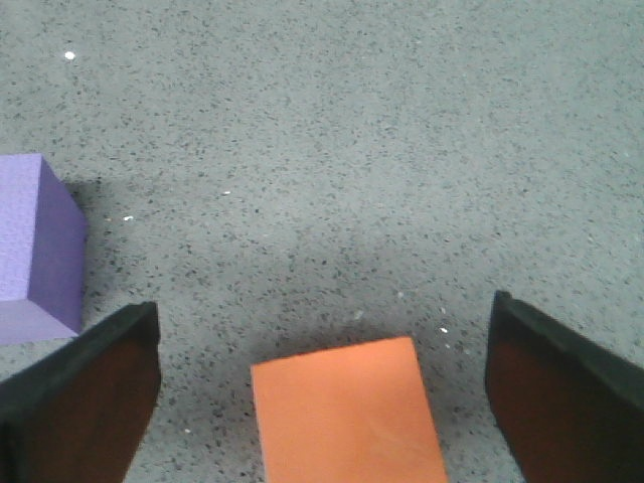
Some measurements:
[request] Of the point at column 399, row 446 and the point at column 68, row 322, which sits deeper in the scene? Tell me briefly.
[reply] The point at column 68, row 322 is the farther one.
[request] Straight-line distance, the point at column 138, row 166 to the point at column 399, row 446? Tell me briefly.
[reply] Close to 19.3 cm.
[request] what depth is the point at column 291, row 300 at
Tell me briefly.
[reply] Somewhere near 24.7 cm.
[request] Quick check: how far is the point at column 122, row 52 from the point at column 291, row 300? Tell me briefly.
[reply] They're about 18.5 cm apart.
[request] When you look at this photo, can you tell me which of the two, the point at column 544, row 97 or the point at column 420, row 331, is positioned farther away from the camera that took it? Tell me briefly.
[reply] The point at column 544, row 97 is farther.
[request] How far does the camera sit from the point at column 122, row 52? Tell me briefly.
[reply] It's 30.2 cm away.
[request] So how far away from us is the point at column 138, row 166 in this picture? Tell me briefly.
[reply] 26.9 cm from the camera.
